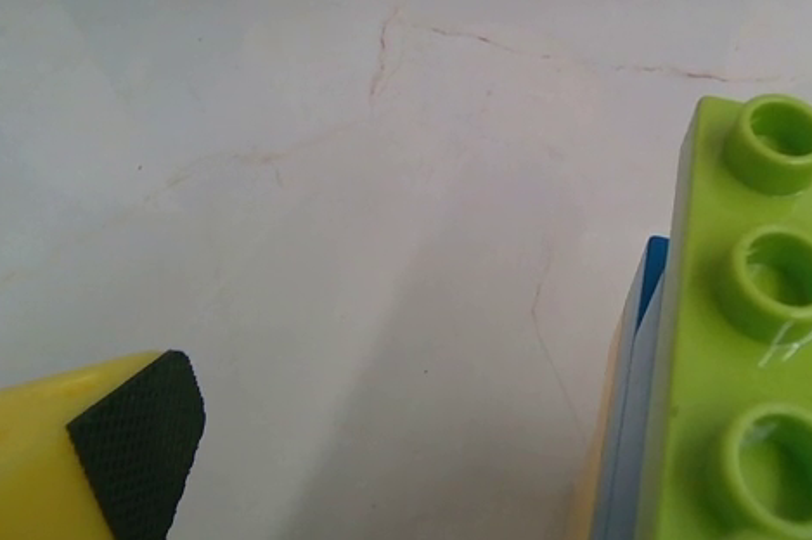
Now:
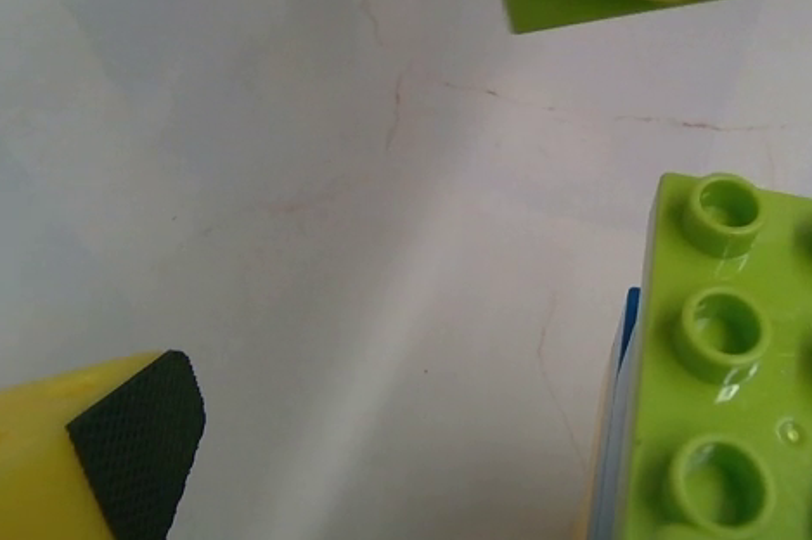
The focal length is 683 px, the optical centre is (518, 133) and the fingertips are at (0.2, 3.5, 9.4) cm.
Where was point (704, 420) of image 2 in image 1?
[761, 386]
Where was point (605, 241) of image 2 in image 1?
[605, 195]
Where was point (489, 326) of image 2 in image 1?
[480, 284]
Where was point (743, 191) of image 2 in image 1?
[802, 115]
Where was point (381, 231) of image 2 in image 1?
[364, 182]
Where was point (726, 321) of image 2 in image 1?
[781, 268]
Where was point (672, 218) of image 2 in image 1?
[714, 148]
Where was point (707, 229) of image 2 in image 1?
[760, 158]
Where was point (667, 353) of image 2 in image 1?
[710, 306]
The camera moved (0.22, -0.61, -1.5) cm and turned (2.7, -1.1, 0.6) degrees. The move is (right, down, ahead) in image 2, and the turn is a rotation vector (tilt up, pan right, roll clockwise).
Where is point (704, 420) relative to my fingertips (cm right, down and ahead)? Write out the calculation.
In image 1: (761, 386)
Lens distortion: small
Without the rotation = (761, 386) rotated by (-2.7, 1.1, -0.6) degrees = (784, 423)
Parallax in x = 784 - 704 = 80 px
Pixels from centre = 784 - 518 = 266 px
Depth = (focal length · move right - pixels from centre · move ahead) / parallax = (683 · 0.22 - 266 · (-1.5)) / 80 = (150.26 - (-399)) / 80 = 549.26 / 80 = 6.9 cm
Right of the camera = (x - centre x) · depth / focal length = (704 - 518) · 6.9 / 683 = 1.9 cm
Down from the camera = (y - centre y) · depth / focal length = (420 - 133) · 6.9 / 683 = 2.9 cm
Offset = (right, down, depth) - fingertips = (1.9, 2.9, 6.9) - (0.2, 3.5, 9.4) = (1.7, -0.6, -2.5) cm
Is that point where the fingertips would close? maybe
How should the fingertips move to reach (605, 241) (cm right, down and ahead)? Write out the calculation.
In image 1: (605, 195)
Lens distortion: small
Without the rotation = (605, 195) rotated by (-2.7, 1.1, -0.6) degrees = (620, 227)
Parallax in x = 620 - 605 = 15 px
Pixels from centre = 620 - 518 = 102 px
Depth = (focal length · move right - pixels from centre · move ahead) / parallax = (683 · 0.22 - 102 · (-1.5)) / 15 = (150.26 - (-153)) / 15 = 303.26 / 15 = 20.2 cm
Right of the camera = (x - centre x) · depth / focal length = (605 - 518) · 20.2 / 683 = 2.6 cm
Down from the camera = (y - centre y) · depth / focal length = (241 - 133) · 20.2 / 683 = 3.2 cm
Offset = (right, down, depth) - fingertips = (2.6, 3.2, 20.2) - (0.2, 3.5, 9.4) = (2.4, -0.3, 10.8) cm
Is that point where the fingertips would close? no
